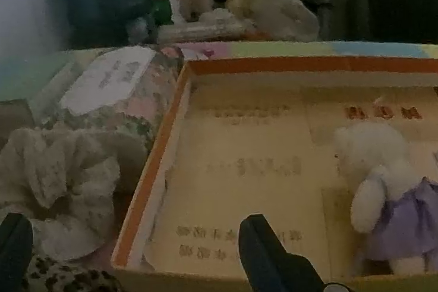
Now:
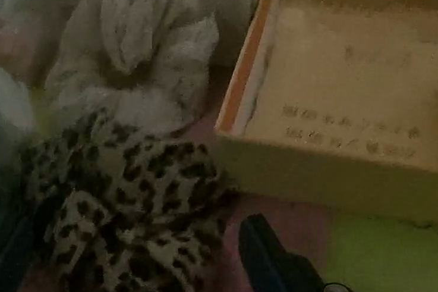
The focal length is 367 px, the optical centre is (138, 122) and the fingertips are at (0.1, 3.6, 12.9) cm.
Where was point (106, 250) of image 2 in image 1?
out of view
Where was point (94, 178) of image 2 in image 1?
out of view
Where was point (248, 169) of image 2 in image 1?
[144, 288]
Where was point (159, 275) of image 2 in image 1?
out of view
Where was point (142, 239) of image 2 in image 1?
out of view
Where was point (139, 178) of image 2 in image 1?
out of view
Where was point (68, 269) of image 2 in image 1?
out of view
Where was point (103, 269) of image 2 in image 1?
out of view
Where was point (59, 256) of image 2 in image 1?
out of view
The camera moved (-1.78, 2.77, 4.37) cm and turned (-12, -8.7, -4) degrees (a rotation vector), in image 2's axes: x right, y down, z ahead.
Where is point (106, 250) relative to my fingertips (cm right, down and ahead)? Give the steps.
Match in image 1: out of view, so can't triangulate
Depth ≈ 12.0 cm
Right of the camera ≈ -1.1 cm
Down from the camera ≈ 4.4 cm
Offset = (right, down, depth) - fingertips = (-1.1, 4.4, 12.0) - (0.1, 3.6, 12.9) = (-1.2, 0.8, -0.9) cm
Would closing now pinch that exact spot? yes
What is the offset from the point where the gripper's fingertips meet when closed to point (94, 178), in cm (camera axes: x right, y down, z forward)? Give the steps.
Match in image 1: out of view, so can't triangulate
Depth ≈ 13.8 cm
Right of the camera = (x - centre x) × depth / focal length = (94 - 138) × 13.8 / 367 = -1.7 cm
Down from the camera = (y - centre y) × depth / focal length = (178 - 122) × 13.8 / 367 = 2.1 cm
Offset = (right, down, depth) - fingertips = (-1.7, 2.1, 13.8) - (0.1, 3.6, 12.9) = (-1.8, -1.5, 0.9) cm
Would closing now pinch that exact spot? maybe
